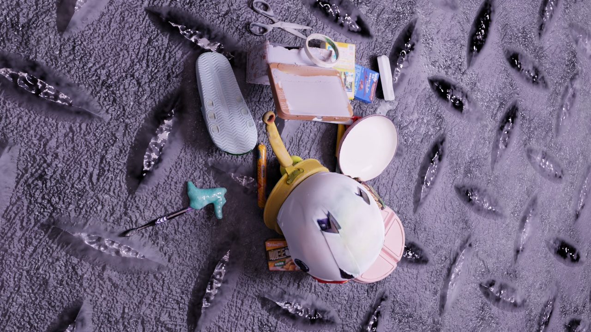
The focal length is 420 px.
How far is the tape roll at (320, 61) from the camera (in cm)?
93.9
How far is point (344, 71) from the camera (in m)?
1.054
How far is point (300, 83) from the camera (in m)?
0.879
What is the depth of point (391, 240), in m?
1.169
